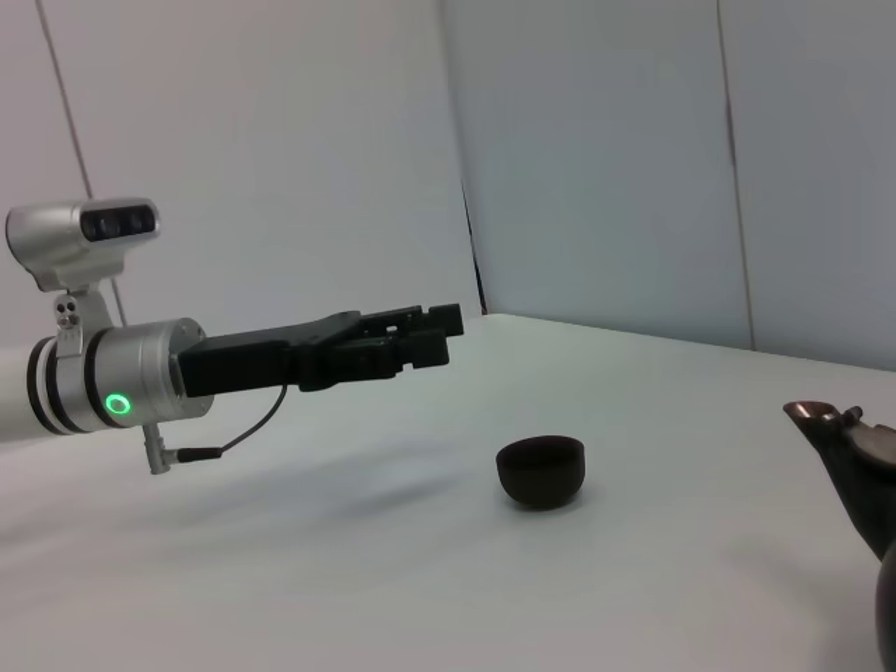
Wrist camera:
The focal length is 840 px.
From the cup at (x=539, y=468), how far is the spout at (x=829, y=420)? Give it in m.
Roughly 0.197 m in a straight line.

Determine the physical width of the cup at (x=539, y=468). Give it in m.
It's about 0.048 m across.

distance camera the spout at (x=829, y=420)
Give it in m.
About 0.304 m from the camera.

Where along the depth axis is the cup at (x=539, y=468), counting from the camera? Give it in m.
Close to 0.476 m.

